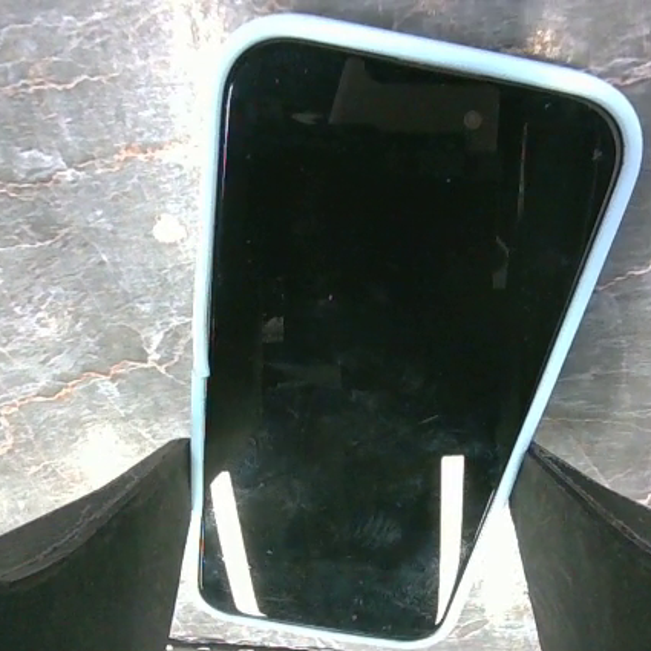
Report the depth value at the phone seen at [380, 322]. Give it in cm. Around 12.4 cm
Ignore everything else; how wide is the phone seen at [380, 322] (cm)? Around 7.9 cm
